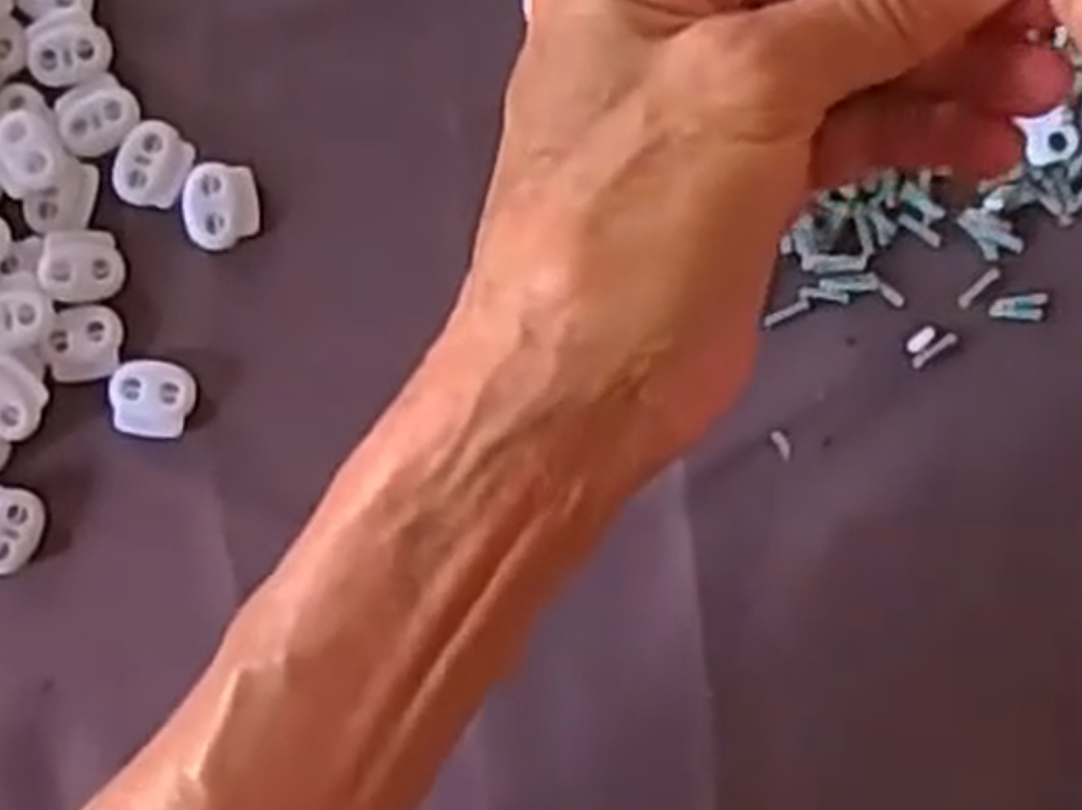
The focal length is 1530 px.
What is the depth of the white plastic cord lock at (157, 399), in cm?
40.3
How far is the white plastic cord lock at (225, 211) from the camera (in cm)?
40.5
